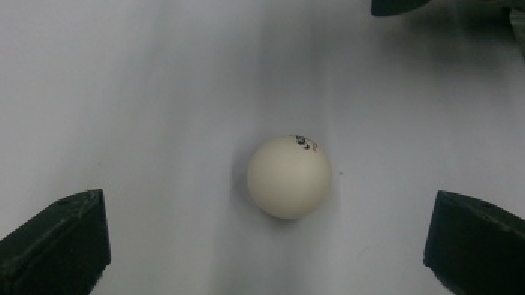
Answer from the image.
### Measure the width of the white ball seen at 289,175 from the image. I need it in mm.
Around 38 mm across.

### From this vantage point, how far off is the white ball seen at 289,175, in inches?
Looks like 5.6 in.

